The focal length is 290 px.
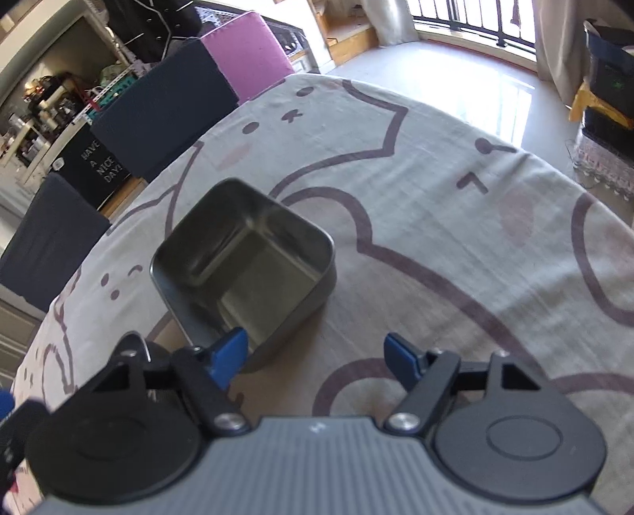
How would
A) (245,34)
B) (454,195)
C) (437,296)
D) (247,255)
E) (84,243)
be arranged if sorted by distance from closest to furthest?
1. (437,296)
2. (454,195)
3. (247,255)
4. (84,243)
5. (245,34)

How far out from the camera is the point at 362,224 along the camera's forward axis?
0.719 feet

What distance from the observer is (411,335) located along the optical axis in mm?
171

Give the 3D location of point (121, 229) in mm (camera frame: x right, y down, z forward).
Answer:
(-280, -58, 355)

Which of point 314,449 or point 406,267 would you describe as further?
point 406,267

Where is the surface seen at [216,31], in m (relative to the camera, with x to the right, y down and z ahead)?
(-0.536, -1.277, 1.133)

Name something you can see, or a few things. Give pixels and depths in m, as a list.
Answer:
- black board [97, 166]: 1.414 m

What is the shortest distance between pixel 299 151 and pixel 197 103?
612mm

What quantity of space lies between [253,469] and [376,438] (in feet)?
0.081

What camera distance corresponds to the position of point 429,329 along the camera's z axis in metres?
0.168

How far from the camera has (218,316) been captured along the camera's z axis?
224 millimetres

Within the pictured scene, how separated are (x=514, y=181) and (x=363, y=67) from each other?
2.127 m

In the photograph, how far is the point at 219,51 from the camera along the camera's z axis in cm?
121.6

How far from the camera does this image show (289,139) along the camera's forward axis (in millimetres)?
303

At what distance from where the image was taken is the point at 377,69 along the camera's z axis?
1.700 metres

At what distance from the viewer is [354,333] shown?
0.184m

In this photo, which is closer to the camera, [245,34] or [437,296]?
[437,296]

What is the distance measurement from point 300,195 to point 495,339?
0.194 meters
